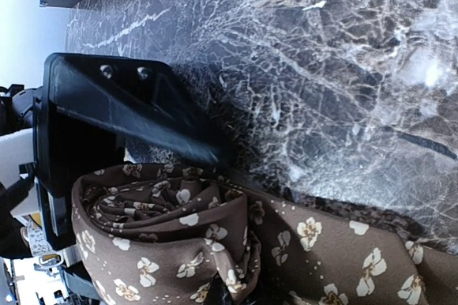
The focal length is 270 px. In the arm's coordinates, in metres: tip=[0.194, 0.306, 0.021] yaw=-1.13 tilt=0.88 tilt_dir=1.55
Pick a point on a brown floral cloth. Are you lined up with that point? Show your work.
Brown floral cloth: pixel (159, 229)
Where the gripper would land, going straight down: (234, 284)
Offset right in the picture: about -0.007 m
Offset up in the picture: about 0.028 m
Picture right, in the arm's axes = (cos(yaw), sin(yaw)) = (cos(-1.13), sin(-1.13)) = (0.427, -0.904)
Picture up, in the arm's axes = (-sin(yaw), cos(yaw)) = (0.904, 0.427)
Move = offset right * picture right + offset up * picture up = -0.007 * (0.427, -0.904) + 0.028 * (0.904, 0.427) = (0.022, 0.018) m
Target = tip + move = (0.194, 0.306) + (0.022, 0.018) = (0.216, 0.324) m
Distance to move = sqrt(0.022^2 + 0.018^2) = 0.028 m
Lined up (within 0.02 m)? 0.028 >= 0.02, so no
